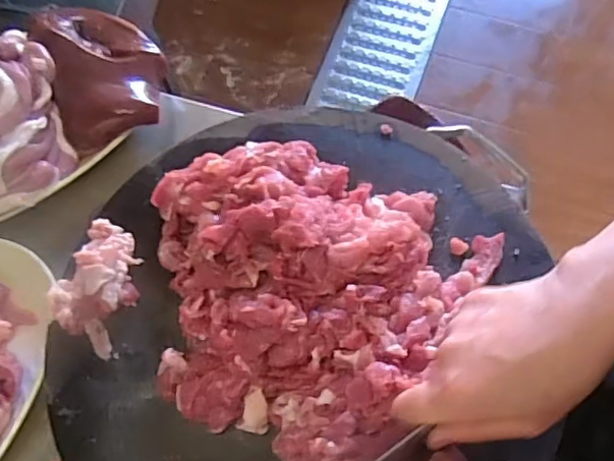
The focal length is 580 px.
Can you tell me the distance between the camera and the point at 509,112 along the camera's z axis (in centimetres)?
139.3

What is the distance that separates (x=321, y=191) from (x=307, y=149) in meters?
0.04

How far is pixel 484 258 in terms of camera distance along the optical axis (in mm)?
392

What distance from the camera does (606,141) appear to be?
4.331 feet

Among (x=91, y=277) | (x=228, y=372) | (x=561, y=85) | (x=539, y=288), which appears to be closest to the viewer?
(x=539, y=288)

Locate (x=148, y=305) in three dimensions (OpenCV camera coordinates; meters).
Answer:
(-0.109, 0.054, 0.396)

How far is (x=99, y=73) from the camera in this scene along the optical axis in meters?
0.47

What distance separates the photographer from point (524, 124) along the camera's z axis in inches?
54.14

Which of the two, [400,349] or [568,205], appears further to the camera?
[568,205]

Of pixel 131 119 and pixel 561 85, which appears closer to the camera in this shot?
pixel 131 119

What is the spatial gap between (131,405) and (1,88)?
25.6cm

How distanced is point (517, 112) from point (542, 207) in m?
0.27

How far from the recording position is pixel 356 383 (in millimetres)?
342

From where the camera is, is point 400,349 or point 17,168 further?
point 17,168

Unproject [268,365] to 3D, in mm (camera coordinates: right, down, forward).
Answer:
(-23, 84, 343)

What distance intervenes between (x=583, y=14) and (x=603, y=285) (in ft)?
4.98

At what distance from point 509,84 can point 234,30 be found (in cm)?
66.9

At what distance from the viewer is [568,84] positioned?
56.32 inches

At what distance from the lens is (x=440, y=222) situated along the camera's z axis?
41.0 cm

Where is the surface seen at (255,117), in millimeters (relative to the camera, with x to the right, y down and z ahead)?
(-38, -80, 449)

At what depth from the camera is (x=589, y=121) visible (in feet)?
4.46

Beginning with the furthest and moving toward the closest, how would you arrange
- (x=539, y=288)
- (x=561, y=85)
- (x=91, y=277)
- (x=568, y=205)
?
(x=561, y=85) → (x=568, y=205) → (x=91, y=277) → (x=539, y=288)

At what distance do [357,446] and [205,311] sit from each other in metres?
0.13
